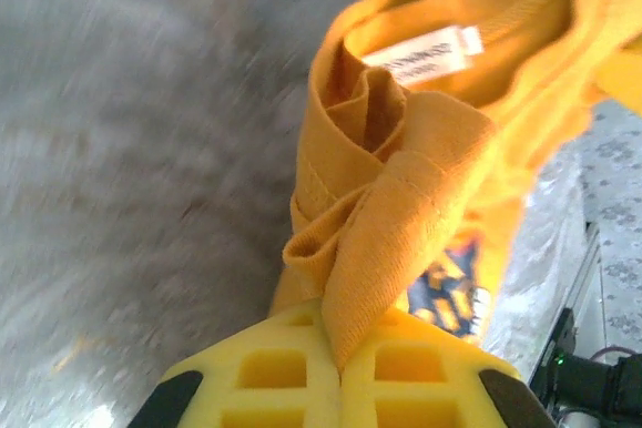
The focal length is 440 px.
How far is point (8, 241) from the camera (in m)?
0.131
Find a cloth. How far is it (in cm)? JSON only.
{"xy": [416, 175], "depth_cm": 7.4}
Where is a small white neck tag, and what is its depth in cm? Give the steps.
Position in the image: (438, 53)
Endpoints: (417, 37), (431, 78)
Size in pixels = sqrt((431 - 417)**2 + (78 - 37)**2) = 43 px
Actual size ~ 1.5 cm
Distance = focal length * actual size / size in pixels = 440 * 1.5 / 43 = 15.3 cm
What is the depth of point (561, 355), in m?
0.539
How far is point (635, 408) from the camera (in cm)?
45.4
